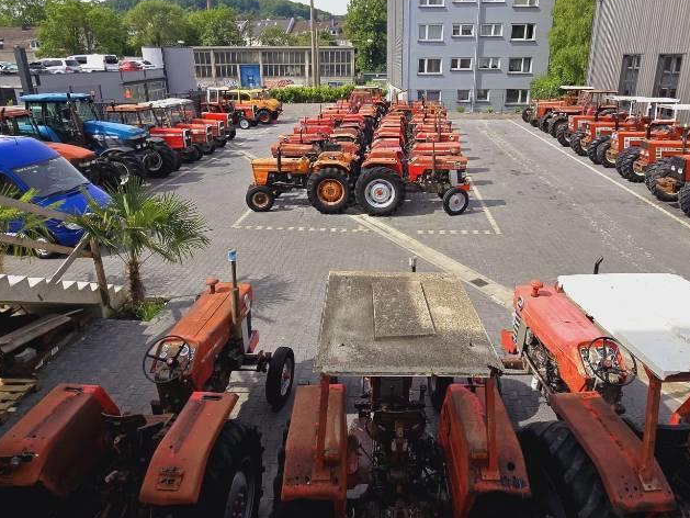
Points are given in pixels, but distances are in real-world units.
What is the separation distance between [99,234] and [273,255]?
3.43 m

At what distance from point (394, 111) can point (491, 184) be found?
879 centimetres

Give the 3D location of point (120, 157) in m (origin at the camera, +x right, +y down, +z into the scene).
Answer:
(-6.10, -2.83, 13.44)

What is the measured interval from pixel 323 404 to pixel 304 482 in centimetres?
53

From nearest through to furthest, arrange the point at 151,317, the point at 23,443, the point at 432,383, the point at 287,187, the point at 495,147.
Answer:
the point at 23,443, the point at 432,383, the point at 151,317, the point at 287,187, the point at 495,147

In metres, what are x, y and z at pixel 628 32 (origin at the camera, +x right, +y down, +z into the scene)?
(12.91, -10.32, 20.79)

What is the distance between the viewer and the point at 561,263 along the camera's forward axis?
28.9ft

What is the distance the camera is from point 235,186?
555 inches

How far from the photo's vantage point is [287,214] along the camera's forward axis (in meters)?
11.5

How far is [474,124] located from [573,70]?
8.23 m

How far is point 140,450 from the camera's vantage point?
159 inches

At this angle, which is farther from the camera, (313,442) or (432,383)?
(432,383)

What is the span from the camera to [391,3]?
36.6 metres

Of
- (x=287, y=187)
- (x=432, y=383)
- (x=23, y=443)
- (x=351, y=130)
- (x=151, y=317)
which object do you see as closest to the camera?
(x=23, y=443)

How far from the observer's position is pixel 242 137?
2194 cm

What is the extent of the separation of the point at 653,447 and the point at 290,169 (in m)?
9.80

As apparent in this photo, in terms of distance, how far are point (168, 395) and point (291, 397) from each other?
1.57m

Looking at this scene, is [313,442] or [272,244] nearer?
[313,442]

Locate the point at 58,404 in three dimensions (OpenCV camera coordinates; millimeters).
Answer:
(-2146, 1060, 3991)

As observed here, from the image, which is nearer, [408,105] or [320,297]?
[320,297]

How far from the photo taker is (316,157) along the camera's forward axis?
1191 cm

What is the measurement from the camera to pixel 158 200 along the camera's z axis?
6761mm

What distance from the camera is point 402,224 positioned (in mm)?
10876
